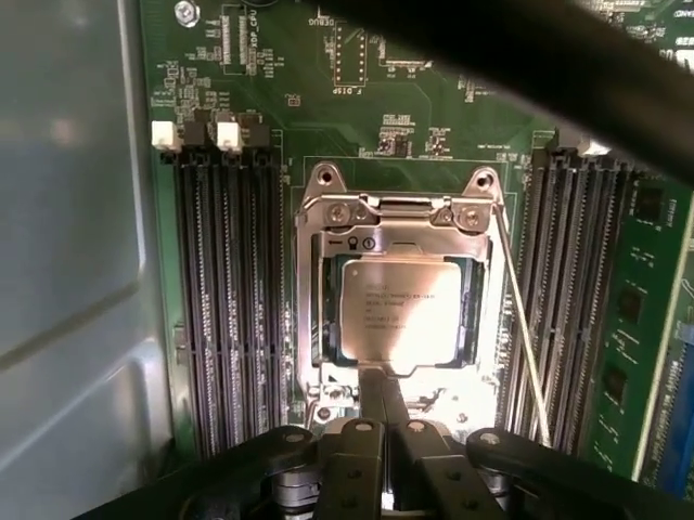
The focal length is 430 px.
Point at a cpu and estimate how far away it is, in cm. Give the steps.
Pixel: (396, 312)
Edge pixels: (338, 316), (459, 319)
Size in pixels = sqrt((459 - 338)^2 + (319 - 316)^2) = 121 px
Actual size: about 4.4 cm
Depth = focal length * actual size / size in pixels = 430 * 4.4 / 121 = 15.6 cm
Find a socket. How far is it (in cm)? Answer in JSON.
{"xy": [393, 212], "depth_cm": 14.6}
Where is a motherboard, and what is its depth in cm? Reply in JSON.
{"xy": [358, 120], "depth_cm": 14.6}
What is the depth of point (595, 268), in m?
0.152
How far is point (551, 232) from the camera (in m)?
0.152
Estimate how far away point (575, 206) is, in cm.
14.7
